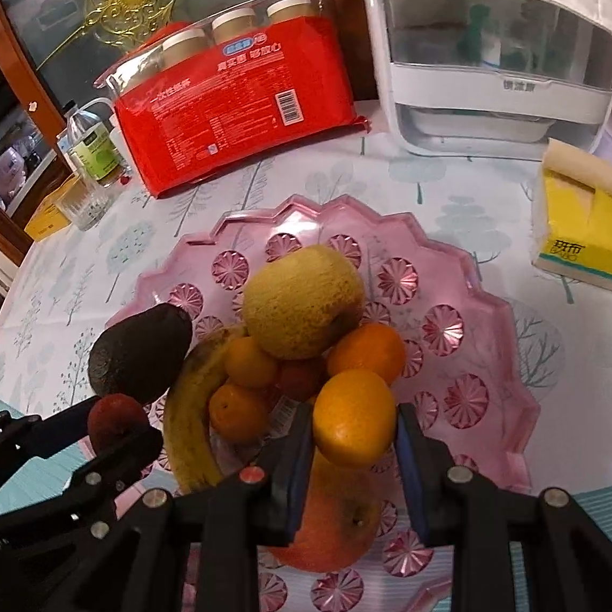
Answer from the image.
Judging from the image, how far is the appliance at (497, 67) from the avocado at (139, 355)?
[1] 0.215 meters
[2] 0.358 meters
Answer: [2] 0.358 meters
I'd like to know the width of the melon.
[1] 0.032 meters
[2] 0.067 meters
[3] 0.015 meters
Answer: [2] 0.067 meters
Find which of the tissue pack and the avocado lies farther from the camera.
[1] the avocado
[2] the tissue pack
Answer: [2] the tissue pack
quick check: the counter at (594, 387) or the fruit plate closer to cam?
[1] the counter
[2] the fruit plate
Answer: [2] the fruit plate
